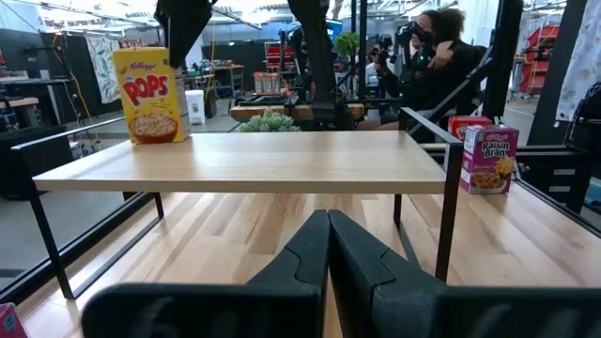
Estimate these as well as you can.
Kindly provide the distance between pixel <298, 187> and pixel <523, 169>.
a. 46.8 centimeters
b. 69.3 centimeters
b.
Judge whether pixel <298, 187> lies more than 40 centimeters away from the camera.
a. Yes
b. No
b.
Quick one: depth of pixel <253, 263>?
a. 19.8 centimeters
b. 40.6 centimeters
b.
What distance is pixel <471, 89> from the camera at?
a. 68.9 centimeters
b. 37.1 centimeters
a.
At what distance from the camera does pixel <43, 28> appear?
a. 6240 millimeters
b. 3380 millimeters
b.
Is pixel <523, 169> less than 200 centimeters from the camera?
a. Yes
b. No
a.
